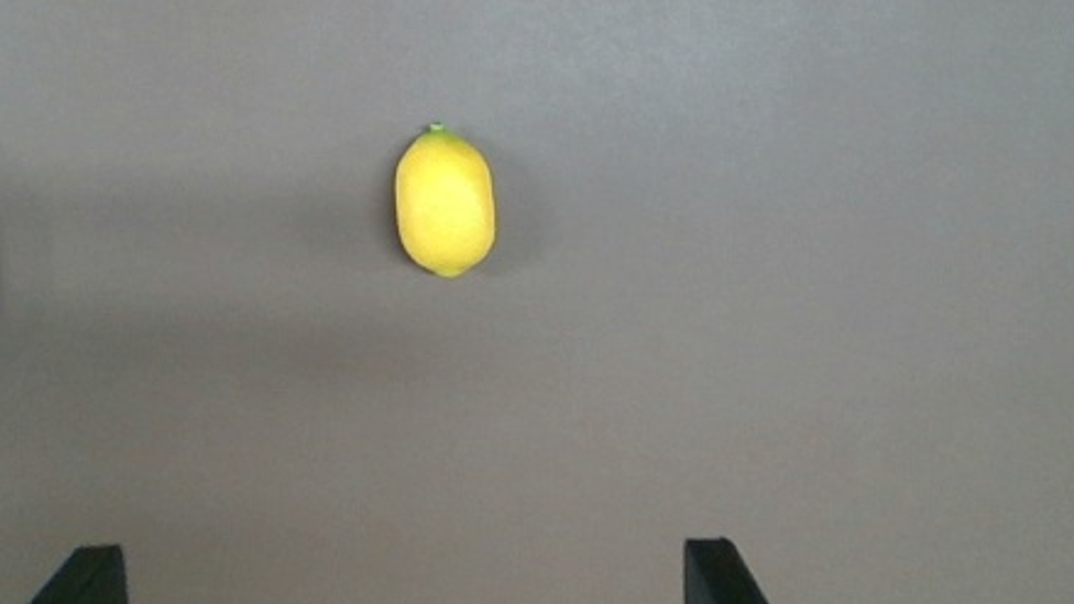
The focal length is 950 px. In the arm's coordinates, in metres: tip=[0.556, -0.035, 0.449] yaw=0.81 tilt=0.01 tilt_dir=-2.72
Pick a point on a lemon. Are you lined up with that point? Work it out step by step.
Lemon: pixel (446, 211)
Where the gripper would land: (453, 237)
Gap right in the image ≈ -0.004 m
Gap up in the image ≈ 0.016 m
Image right, in the arm's axes = (cos(yaw), sin(yaw)) = (cos(0.81), sin(0.81)) = (0.689, 0.724)
Image up, in the arm's axes = (-sin(yaw), cos(yaw)) = (-0.724, 0.689)
Move = gap right · image right + gap up · image up = -0.004 · (0.689, 0.724) + 0.016 · (-0.724, 0.689) = (-0.014, 0.008) m
Goal = tip + move = (0.556, -0.035) + (-0.014, 0.008) = (0.542, -0.027) m
Length of the move = √((-0.014)² + 0.008²) = 0.016 m
Lined up (within 0.02 m)? 0.016 < 0.02, so yes
